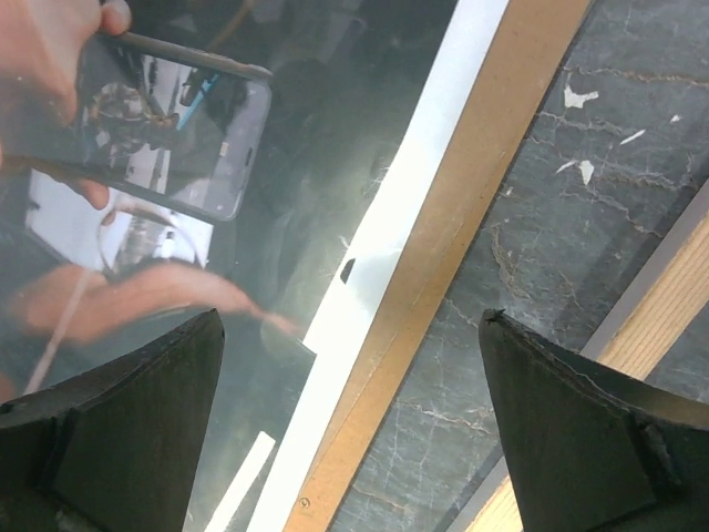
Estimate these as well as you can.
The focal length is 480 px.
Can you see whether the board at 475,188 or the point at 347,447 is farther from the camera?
the point at 347,447
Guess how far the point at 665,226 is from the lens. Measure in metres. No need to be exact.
0.16 metres
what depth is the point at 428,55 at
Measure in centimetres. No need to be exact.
17 centimetres
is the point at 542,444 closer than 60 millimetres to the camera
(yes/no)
no
